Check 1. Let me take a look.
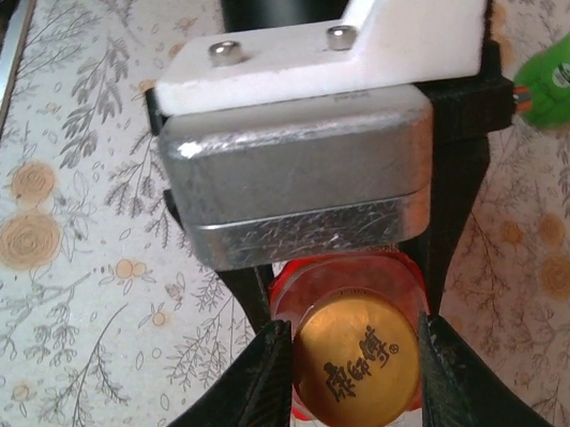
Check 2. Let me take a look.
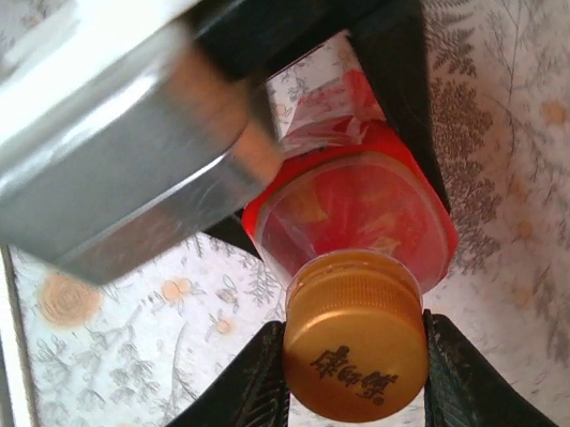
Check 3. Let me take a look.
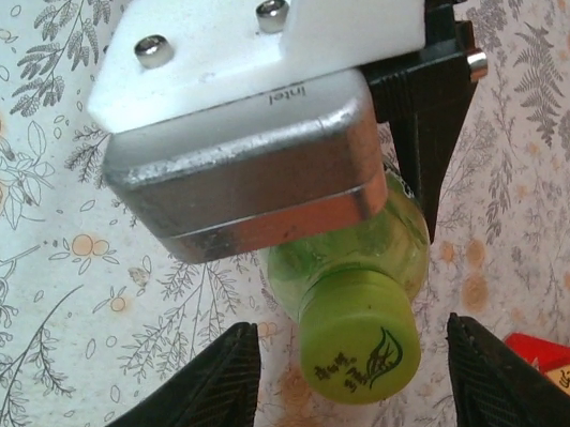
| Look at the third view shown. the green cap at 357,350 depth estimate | 100 mm |
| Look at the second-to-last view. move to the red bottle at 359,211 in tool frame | Right 2 mm; up 17 mm; forward 30 mm |
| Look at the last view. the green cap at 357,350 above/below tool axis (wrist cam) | Down 6 mm |
